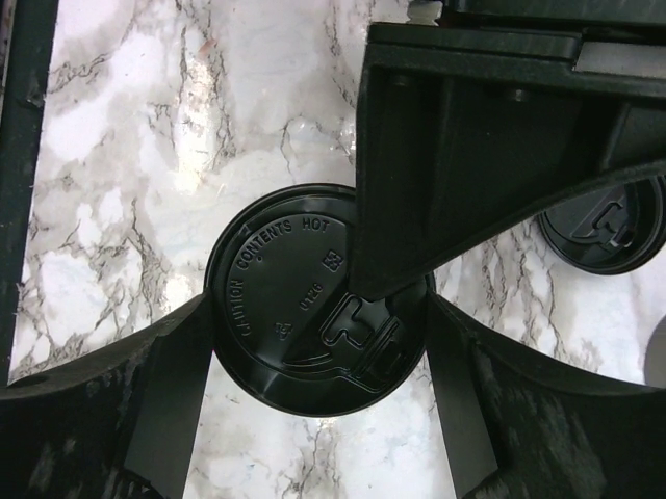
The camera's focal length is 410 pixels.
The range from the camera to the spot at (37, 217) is 0.250 metres.
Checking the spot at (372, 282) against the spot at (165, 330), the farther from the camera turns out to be the spot at (372, 282).
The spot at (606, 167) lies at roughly 0.092 metres from the camera.
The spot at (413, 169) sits 0.119 metres from the camera.
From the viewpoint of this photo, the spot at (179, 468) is 0.111 metres away.
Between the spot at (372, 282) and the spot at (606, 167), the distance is 0.074 metres.
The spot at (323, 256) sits 0.149 metres from the camera.
